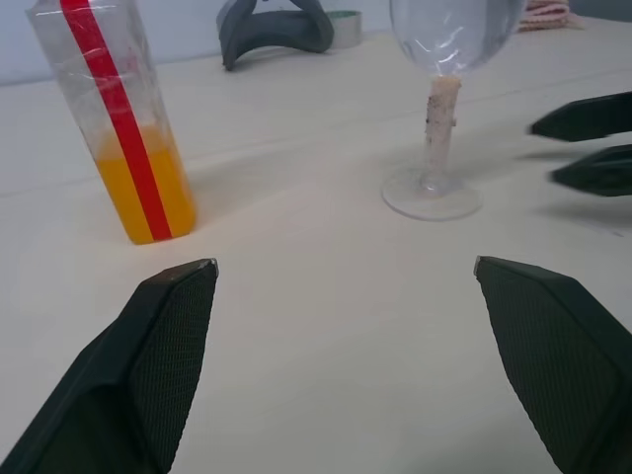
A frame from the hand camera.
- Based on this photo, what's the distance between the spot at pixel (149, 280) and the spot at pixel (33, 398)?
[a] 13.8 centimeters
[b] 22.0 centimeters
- [a]
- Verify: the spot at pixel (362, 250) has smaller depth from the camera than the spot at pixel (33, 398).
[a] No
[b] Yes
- [a]
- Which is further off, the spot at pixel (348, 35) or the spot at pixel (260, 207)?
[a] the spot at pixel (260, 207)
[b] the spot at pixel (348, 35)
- [b]
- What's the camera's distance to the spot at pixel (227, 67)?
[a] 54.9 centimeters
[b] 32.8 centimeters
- [a]
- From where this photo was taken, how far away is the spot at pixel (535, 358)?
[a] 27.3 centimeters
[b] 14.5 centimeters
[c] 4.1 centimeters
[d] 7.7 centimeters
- [d]
